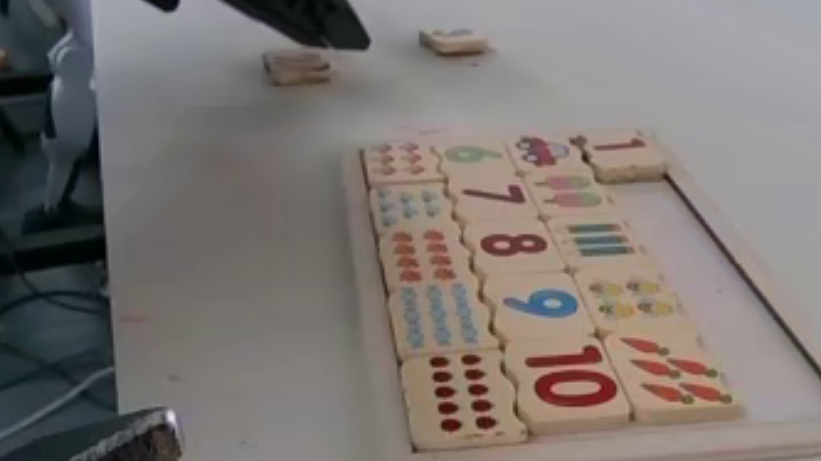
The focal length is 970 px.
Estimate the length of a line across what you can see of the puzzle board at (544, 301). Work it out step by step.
True span ≈ 12.6 cm
Edges: (362, 317), (770, 283)
Span in the image = √((770 - 362)² + (317 - 283)²) = 409 px
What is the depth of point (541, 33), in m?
0.51
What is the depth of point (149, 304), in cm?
29.9
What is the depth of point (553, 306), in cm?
28.3
